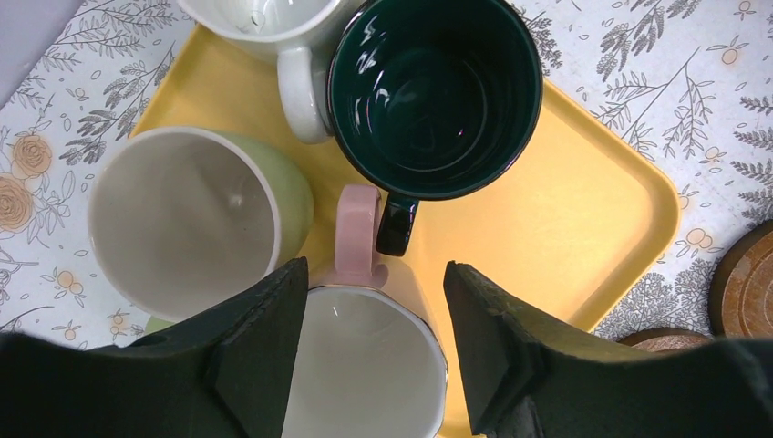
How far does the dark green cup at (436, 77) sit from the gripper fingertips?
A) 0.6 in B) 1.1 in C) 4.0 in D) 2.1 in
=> C
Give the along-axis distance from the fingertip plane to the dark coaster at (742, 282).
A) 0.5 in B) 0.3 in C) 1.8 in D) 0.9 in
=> C
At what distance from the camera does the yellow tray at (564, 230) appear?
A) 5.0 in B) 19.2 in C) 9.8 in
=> C
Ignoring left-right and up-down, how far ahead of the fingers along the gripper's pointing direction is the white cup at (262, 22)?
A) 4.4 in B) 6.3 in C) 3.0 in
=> B
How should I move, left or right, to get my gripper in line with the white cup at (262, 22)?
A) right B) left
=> B
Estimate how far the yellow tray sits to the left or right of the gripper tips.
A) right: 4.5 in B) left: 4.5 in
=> A
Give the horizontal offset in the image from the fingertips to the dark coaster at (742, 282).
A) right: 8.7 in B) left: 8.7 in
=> A
